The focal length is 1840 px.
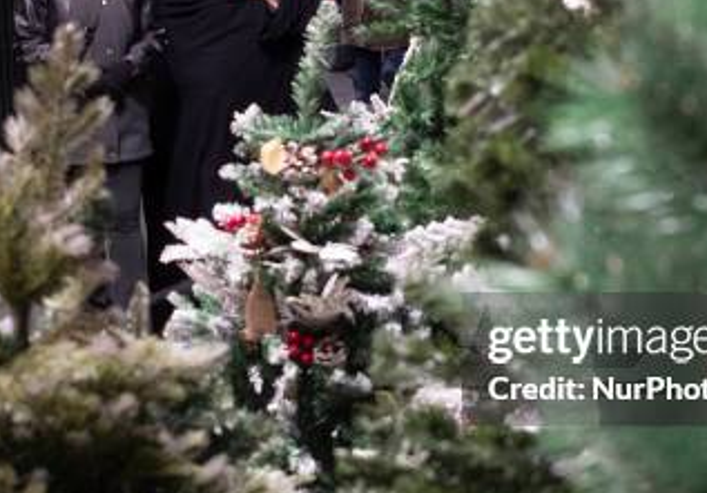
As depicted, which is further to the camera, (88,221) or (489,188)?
(88,221)

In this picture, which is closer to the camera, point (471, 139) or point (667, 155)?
point (667, 155)

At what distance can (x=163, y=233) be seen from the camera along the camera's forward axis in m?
8.32

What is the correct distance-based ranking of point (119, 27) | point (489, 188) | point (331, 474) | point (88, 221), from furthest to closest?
point (119, 27) > point (331, 474) > point (88, 221) > point (489, 188)

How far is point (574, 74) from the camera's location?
141cm

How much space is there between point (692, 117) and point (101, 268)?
1443 mm

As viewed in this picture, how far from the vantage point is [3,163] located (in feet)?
7.88

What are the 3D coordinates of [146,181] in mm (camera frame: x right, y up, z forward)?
(-933, 291, 8246)

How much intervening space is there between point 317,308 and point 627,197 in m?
3.33

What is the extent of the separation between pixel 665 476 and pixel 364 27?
3799 millimetres

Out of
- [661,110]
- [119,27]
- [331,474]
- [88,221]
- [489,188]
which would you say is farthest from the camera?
[119,27]

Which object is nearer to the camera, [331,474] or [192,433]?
[192,433]

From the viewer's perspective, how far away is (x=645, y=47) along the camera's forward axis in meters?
1.29

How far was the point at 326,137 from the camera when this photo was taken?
16.1 feet

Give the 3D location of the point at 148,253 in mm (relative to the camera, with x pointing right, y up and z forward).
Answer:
(-923, -30, 8254)

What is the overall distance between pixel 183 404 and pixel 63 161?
49 cm

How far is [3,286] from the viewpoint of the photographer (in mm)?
2430

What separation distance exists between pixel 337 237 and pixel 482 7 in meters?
2.60

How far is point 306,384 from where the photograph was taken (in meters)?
4.74

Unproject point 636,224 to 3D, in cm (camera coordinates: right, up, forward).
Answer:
(21, 2, 137)

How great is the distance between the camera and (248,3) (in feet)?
27.4

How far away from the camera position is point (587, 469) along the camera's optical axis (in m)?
1.88

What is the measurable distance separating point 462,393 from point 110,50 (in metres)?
5.60
